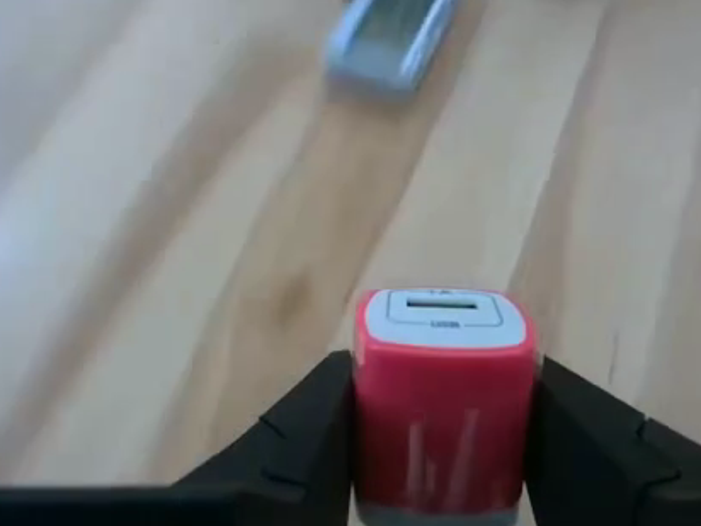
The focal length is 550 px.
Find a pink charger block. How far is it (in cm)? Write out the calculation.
Position in the image: (441, 400)
Edges: (358, 417), (528, 417)
Span in the image = 528 - 358 = 170 px
True span: about 2.7 cm
Distance = focal length * true span / span in the image = 550 * 2.7 / 170 = 8.7 cm
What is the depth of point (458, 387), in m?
0.082
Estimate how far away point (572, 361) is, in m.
0.164
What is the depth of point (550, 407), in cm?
8.3
